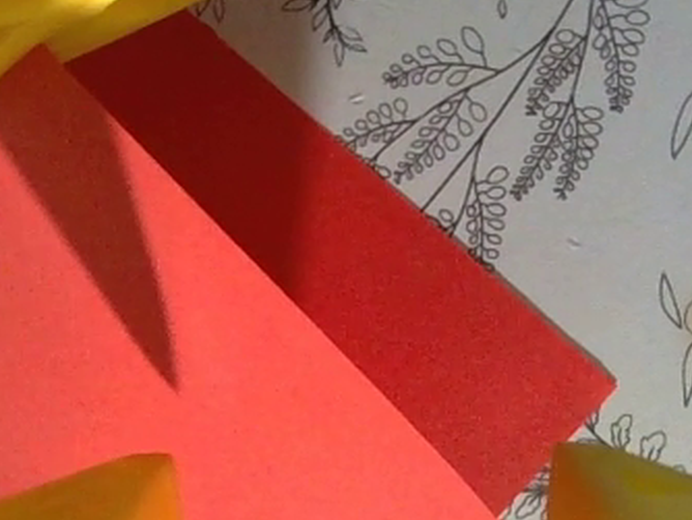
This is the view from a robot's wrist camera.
Prompt: Next, the distance between the surface at (444, 92) and the surface at (657, 299). Tell me briefly.
Response: Roughly 4.6 cm.

Prompt: From where this photo was taken, how far away is the surface at (624, 141)? Answer in a sentence.
Response: The depth is 12.3 cm.

Prompt: Looking at this photo, what's the depth of the surface at (500, 206)? Tell me briefly.
Response: 12.6 cm, roughly.

Prompt: What is the depth value of the surface at (657, 299)? Tell me briefly.
Response: Roughly 12.3 cm.

Prompt: How far does the surface at (572, 201) lie from the point of view of this shot? Tell me briefly.
Response: Close to 12.5 cm.

